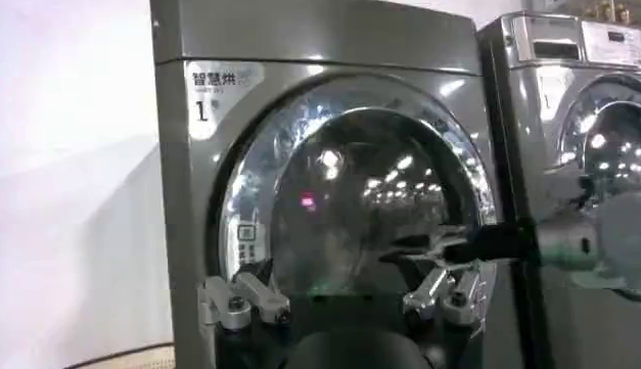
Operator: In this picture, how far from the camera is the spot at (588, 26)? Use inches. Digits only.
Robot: 33.7
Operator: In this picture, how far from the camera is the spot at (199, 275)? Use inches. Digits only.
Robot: 19.9
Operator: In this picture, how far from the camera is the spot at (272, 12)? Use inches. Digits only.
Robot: 22.9
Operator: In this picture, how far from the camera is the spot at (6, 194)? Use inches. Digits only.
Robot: 42.9
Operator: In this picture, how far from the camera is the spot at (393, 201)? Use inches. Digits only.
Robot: 25.8
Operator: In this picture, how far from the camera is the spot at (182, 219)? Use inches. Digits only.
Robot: 20.2
